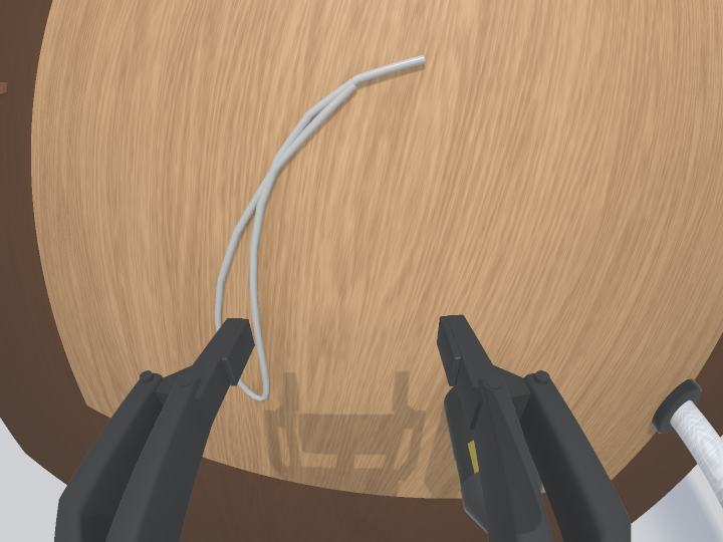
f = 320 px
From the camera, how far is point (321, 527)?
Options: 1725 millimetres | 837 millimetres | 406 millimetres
1725 millimetres
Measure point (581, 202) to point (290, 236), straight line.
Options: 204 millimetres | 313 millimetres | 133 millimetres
204 millimetres
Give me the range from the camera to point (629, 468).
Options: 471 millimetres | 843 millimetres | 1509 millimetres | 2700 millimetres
1509 millimetres
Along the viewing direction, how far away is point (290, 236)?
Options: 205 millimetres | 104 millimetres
205 millimetres
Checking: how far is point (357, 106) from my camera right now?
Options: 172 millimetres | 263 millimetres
172 millimetres
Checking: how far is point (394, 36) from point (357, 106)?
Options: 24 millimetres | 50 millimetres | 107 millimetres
50 millimetres
